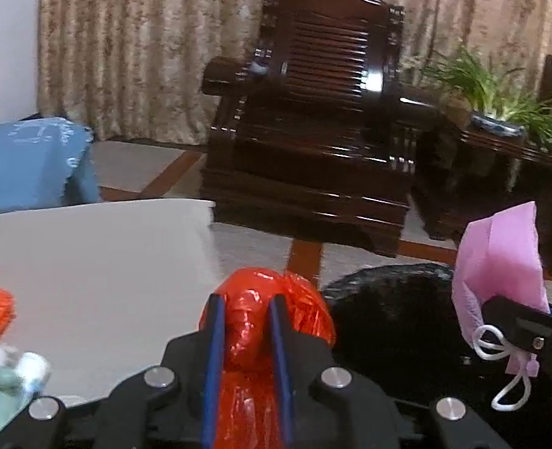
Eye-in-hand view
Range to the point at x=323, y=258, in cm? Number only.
136.4
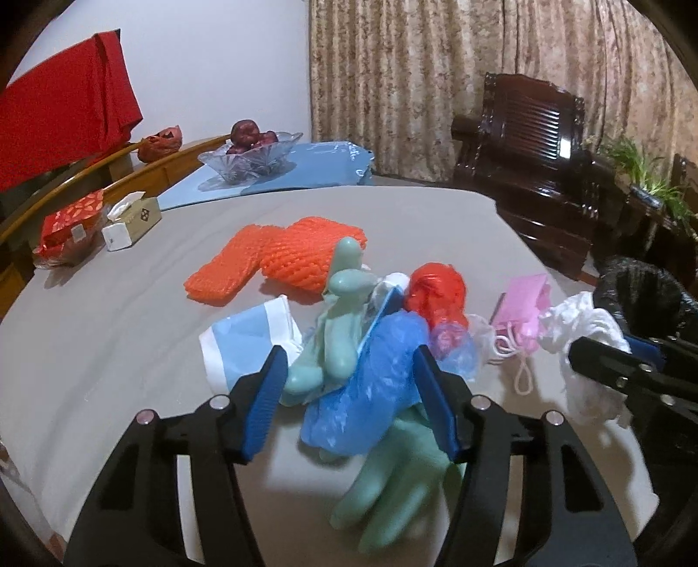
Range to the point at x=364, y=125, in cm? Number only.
201.2
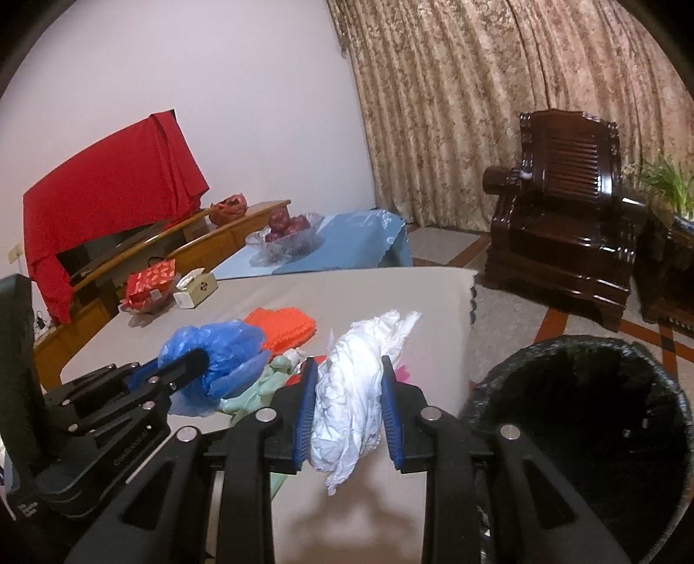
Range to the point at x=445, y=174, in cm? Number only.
199.3
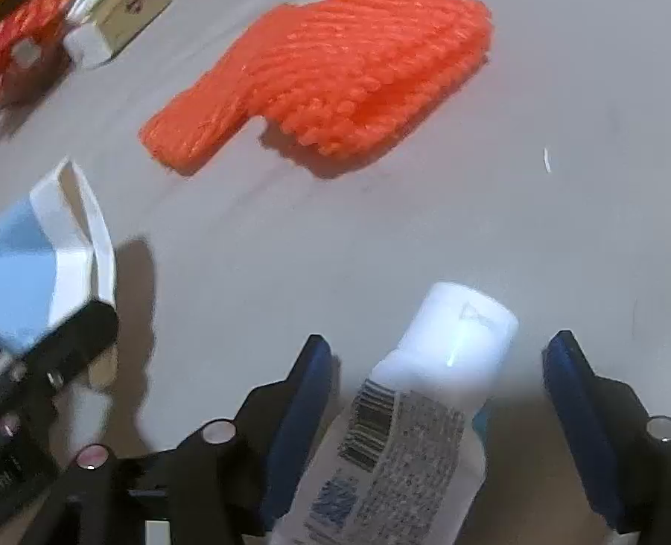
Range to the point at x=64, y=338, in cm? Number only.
13.3
